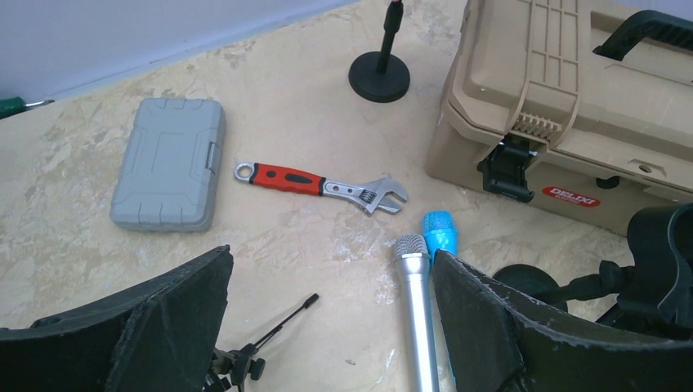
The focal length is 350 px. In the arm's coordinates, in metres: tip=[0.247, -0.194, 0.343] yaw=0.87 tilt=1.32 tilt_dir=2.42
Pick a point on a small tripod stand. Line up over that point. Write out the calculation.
Small tripod stand: at (234, 363)
Where the gripper would land: (324, 337)
Error right in the picture ≈ -0.088 m
Error up in the picture ≈ -0.032 m
Picture right, in the arm's axes = (cos(yaw), sin(yaw)) = (cos(0.87), sin(0.87)) = (0.645, 0.764)
Picture up, in the arm's axes = (-sin(yaw), cos(yaw)) = (-0.764, 0.645)
Move = error right × picture right + error up × picture up = -0.088 × (0.645, 0.764) + (-0.032) × (-0.764, 0.645) = (-0.032, -0.088) m
Goal = tip + move = (0.247, -0.194) + (-0.032, -0.088) = (0.215, -0.282) m
Distance to move = √((-0.032)² + (-0.088)²) = 0.094 m
Lined up already (within 0.02 m)? 0.094 ≥ 0.02, so no
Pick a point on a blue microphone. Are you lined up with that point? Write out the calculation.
Blue microphone: at (439, 229)
Where the gripper would land: (324, 337)
Error right in the picture ≈ 0.148 m
Error up in the picture ≈ 0.133 m
Picture right, in the arm's axes = (cos(yaw), sin(yaw)) = (cos(0.87), sin(0.87)) = (0.645, 0.764)
Picture up, in the arm's axes = (-sin(yaw), cos(yaw)) = (-0.764, 0.645)
Move = error right × picture right + error up × picture up = 0.148 × (0.645, 0.764) + 0.133 × (-0.764, 0.645) = (-0.006, 0.199) m
Goal = tip + move = (0.247, -0.194) + (-0.006, 0.199) = (0.241, 0.005) m
Distance to move = √((-0.006)² + 0.199²) = 0.199 m
Lined up (within 0.02 m)? 0.199 ≥ 0.02, so no
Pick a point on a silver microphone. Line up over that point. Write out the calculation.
Silver microphone: at (412, 261)
Where the gripper would land: (324, 337)
Error right in the picture ≈ 0.110 m
Error up in the picture ≈ 0.089 m
Picture right, in the arm's axes = (cos(yaw), sin(yaw)) = (cos(0.87), sin(0.87)) = (0.645, 0.764)
Picture up, in the arm's axes = (-sin(yaw), cos(yaw)) = (-0.764, 0.645)
Move = error right × picture right + error up × picture up = 0.110 × (0.645, 0.764) + 0.089 × (-0.764, 0.645) = (0.003, 0.141) m
Goal = tip + move = (0.247, -0.194) + (0.003, 0.141) = (0.250, -0.053) m
Distance to move = √(0.003² + 0.141²) = 0.141 m
Lined up already (within 0.02 m)? 0.141 ≥ 0.02, so no
